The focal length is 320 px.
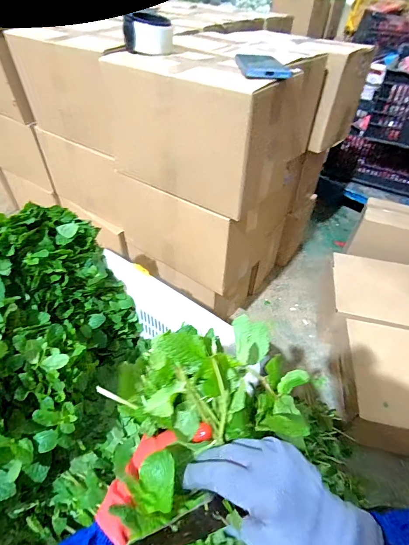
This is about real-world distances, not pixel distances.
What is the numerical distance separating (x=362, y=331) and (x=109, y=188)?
0.800 meters

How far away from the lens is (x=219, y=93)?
512 mm

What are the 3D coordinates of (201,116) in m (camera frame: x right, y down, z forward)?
(-0.006, -0.275, 0.559)

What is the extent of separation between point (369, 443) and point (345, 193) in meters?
1.167

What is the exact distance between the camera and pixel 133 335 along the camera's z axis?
77.3 centimetres

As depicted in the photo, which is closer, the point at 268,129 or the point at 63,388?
the point at 63,388

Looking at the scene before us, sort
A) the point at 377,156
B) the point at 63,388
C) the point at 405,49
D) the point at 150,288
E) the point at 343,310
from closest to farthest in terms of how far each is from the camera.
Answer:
the point at 63,388 < the point at 150,288 < the point at 343,310 < the point at 377,156 < the point at 405,49

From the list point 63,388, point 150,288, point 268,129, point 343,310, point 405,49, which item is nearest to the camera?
point 63,388

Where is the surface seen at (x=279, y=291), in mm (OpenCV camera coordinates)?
(275, 71, 1166)

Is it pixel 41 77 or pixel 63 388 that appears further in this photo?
pixel 41 77

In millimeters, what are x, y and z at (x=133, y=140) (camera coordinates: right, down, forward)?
(-157, -291, 699)

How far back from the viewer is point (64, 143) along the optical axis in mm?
942

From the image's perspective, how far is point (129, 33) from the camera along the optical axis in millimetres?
632

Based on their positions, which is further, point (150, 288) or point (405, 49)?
point (405, 49)

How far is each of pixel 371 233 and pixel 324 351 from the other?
1.540 feet

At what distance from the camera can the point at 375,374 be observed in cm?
77.4

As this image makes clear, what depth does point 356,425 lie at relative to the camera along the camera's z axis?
816 mm

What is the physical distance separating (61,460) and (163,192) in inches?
21.84

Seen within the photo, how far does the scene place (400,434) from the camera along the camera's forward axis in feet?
2.692

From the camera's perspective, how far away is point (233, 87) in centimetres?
50.3

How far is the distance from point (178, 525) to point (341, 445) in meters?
0.745

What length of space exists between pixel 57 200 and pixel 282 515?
1.205 m

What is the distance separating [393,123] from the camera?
1.280m
